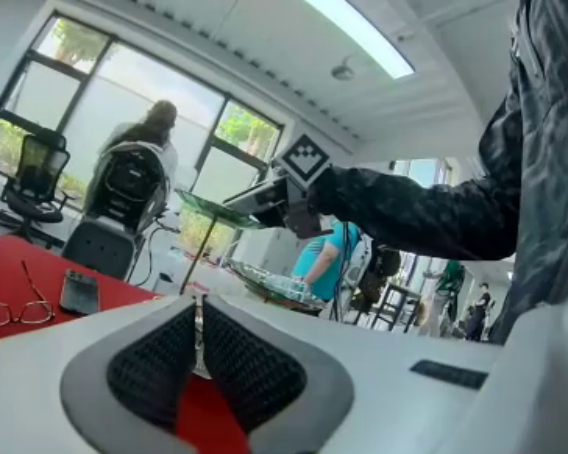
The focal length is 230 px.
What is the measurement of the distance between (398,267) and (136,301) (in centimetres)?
367.4

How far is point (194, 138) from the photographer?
2.638 metres

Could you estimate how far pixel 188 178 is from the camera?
2.268 m

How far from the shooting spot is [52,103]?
156.5cm

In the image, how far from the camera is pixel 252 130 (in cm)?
306.2

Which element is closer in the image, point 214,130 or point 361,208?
point 361,208

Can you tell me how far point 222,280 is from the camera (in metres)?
2.652

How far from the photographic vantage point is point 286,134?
3198 mm

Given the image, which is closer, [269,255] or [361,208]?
[361,208]

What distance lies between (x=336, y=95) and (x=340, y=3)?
164.9cm

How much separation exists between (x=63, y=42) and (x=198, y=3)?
6.016 ft

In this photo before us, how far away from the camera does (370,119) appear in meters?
3.065

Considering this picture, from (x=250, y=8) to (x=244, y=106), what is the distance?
4.539 feet

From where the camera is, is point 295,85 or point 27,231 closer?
point 27,231

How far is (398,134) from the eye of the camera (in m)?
3.165

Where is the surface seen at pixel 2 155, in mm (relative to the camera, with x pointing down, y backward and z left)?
(-675, -1353, 3149)

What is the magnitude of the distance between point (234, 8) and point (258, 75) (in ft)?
3.143

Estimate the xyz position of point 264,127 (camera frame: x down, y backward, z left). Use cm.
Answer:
(-139.2, -316.3, 22.0)

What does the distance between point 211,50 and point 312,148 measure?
2756 mm

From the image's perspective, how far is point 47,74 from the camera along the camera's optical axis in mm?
1427

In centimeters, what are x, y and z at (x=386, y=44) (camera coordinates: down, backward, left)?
(-120.9, -141.4, -82.1)
